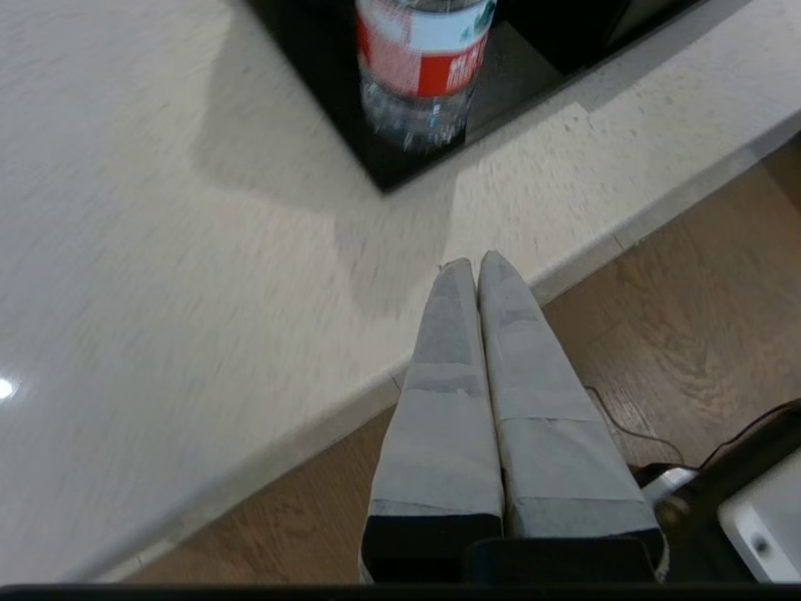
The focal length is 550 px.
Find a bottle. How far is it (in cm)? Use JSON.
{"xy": [422, 36], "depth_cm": 23.4}
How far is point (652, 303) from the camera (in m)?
1.25
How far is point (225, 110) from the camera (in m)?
0.33
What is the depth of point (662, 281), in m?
1.26
